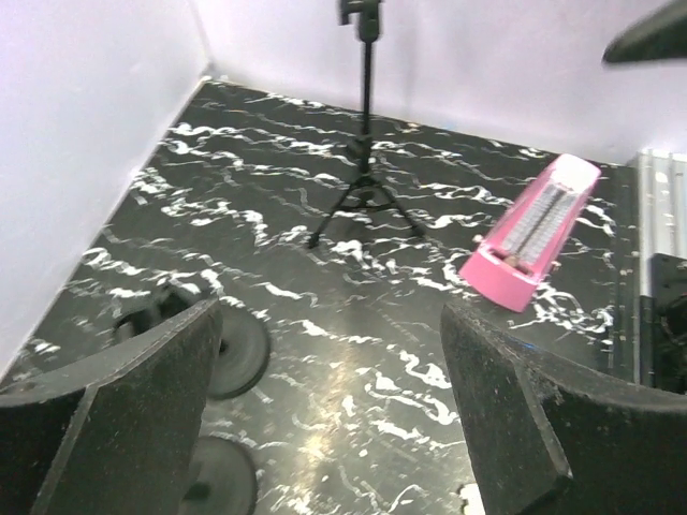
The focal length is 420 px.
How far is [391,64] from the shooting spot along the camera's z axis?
25.33 inches

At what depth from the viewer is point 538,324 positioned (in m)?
0.527

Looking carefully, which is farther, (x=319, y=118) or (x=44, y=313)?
(x=319, y=118)

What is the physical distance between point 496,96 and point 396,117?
0.158 m

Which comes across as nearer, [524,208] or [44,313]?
[524,208]

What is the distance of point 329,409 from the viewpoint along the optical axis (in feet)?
1.593

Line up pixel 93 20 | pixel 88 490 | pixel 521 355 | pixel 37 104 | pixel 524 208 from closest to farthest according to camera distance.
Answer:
pixel 88 490, pixel 521 355, pixel 524 208, pixel 37 104, pixel 93 20

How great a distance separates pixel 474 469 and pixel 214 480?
0.402 m

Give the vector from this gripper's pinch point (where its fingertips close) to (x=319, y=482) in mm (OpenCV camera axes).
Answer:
(-16, 220, 301)

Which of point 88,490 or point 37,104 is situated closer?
point 88,490

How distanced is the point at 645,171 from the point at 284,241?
1.832 ft

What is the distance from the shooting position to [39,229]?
0.516 m

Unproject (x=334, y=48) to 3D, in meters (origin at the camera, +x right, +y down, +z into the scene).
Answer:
(-0.002, -0.332, 0.655)

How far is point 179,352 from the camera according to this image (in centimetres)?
11.0

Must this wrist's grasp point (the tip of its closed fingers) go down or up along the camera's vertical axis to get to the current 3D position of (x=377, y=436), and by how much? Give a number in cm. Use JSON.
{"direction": "down", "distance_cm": 17.8}

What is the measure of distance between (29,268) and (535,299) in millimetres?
641

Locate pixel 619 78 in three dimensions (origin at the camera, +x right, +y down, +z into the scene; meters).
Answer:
(0.384, -0.246, 0.560)

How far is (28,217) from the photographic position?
50.0 cm

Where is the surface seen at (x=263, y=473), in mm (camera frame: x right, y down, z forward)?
(-78, 232, 455)

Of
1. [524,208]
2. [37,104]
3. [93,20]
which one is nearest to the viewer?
[524,208]

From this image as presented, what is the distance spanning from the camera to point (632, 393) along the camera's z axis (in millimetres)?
71

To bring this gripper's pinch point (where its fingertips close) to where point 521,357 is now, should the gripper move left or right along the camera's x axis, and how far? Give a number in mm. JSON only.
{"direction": "right", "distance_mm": 43}

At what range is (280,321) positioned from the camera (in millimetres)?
537

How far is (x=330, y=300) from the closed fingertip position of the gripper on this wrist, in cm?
40.1

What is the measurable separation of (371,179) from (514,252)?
0.189m

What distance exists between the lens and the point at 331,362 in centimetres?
51.1

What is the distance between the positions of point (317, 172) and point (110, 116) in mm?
302
